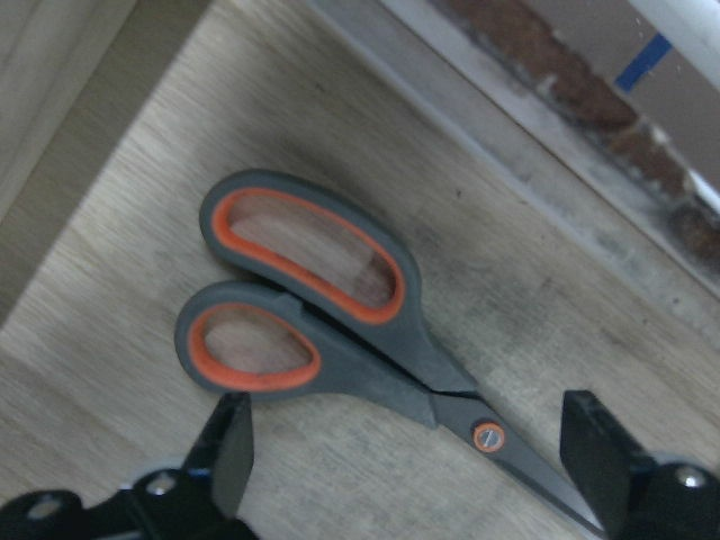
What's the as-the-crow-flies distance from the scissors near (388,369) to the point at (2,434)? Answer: Approx. 0.146 metres
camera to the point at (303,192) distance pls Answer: Approx. 0.157 metres
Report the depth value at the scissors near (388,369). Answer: Approx. 0.172 metres
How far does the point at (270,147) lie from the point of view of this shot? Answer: Approx. 0.164 metres
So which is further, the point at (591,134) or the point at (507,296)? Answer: The point at (507,296)
